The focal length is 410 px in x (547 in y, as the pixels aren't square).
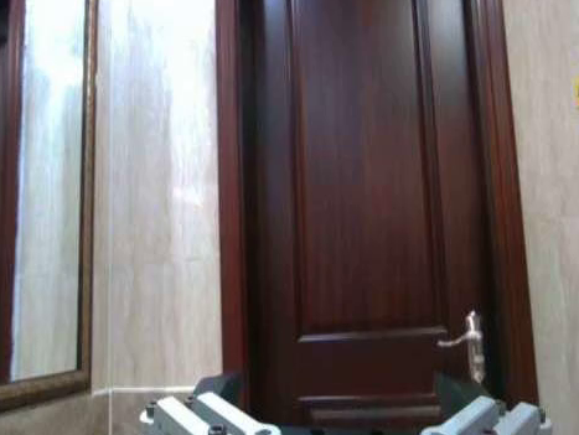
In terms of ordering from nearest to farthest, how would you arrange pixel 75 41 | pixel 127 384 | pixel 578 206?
pixel 578 206
pixel 127 384
pixel 75 41

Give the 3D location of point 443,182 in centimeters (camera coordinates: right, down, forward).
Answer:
(44.3, -7.5, 113.8)

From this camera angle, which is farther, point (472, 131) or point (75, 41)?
point (75, 41)

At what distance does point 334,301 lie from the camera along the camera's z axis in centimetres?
118.9

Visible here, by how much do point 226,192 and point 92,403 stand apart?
1.933 feet

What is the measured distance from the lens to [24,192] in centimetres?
144.5

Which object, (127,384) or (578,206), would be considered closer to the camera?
(578,206)

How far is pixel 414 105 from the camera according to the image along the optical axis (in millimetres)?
1192

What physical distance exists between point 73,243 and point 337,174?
87.5 cm

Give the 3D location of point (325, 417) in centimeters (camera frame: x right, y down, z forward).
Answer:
(10.3, 42.9, 113.0)

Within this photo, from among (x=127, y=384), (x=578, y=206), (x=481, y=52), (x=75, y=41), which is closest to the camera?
(x=578, y=206)

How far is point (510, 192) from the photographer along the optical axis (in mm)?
1003

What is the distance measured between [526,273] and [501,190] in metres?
0.171

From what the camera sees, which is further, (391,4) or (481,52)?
(391,4)

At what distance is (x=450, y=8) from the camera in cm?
119.5

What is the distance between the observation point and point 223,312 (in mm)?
1162

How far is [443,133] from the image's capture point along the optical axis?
45.52 inches

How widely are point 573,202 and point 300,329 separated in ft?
2.540

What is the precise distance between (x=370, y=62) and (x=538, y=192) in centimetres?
56.0

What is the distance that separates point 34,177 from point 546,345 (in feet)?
5.303

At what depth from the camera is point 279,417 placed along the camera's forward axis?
46.55 inches

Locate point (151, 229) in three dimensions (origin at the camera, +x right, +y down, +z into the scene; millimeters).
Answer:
(-432, 31, 1304)

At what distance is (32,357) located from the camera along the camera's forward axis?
1.333 m
